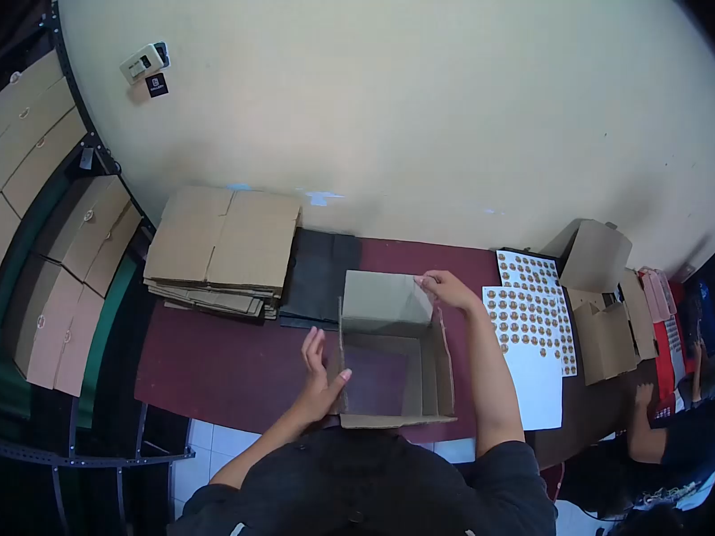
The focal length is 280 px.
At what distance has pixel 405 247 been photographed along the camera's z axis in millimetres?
928

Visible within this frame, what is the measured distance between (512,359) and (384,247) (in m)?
0.561

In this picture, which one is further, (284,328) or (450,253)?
(450,253)

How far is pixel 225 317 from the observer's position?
2.282 ft

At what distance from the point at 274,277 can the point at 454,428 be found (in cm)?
60.9

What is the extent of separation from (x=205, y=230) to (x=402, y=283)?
0.531 metres

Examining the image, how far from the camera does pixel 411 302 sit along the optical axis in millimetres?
569

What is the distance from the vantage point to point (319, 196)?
791 mm

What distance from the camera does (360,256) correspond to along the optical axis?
892mm

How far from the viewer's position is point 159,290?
65.8 centimetres

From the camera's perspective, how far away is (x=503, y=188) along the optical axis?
0.744 metres

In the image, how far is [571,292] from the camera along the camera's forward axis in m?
0.872

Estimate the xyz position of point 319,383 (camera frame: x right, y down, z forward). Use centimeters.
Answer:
(-6.1, 18.6, 41.3)

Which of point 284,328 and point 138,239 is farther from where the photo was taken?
point 138,239

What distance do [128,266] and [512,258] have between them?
1614 mm

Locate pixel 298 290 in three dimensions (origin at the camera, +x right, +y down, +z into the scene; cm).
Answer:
(-16.6, 6.4, 76.7)

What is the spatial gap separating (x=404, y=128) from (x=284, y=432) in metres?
0.774

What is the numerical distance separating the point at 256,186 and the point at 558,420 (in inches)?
47.10

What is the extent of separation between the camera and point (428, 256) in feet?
3.023

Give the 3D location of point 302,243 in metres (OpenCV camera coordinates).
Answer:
(-0.173, -0.077, 0.846)
